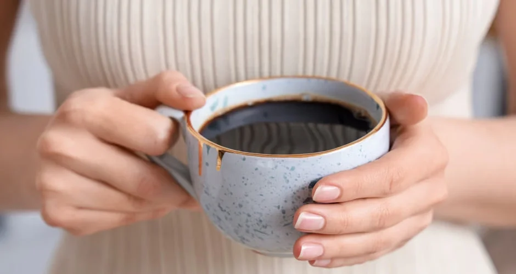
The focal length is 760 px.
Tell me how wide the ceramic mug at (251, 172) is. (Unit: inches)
4.1
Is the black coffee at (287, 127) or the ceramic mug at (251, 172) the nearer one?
ceramic mug
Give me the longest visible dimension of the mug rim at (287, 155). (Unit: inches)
4.0
